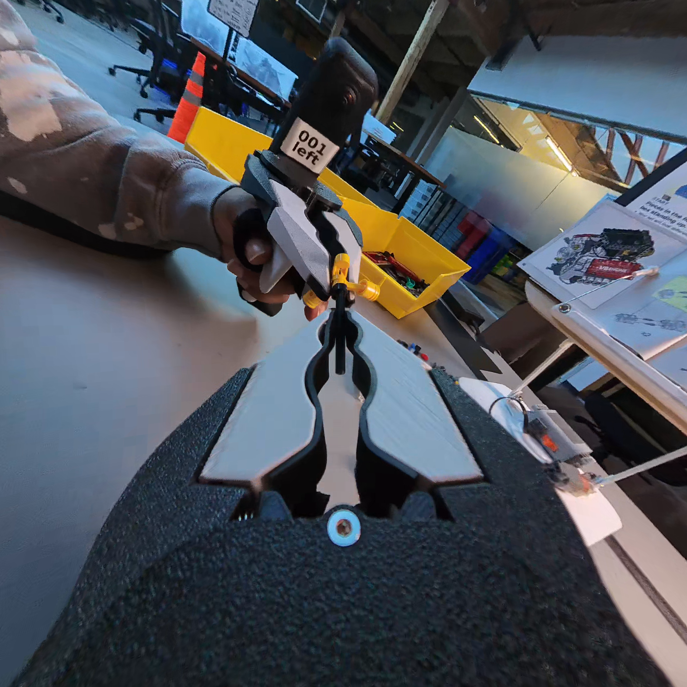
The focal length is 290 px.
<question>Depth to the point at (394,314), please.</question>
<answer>490 mm</answer>
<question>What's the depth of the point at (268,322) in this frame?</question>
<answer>308 mm</answer>
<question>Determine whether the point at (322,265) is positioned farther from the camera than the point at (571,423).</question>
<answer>No</answer>
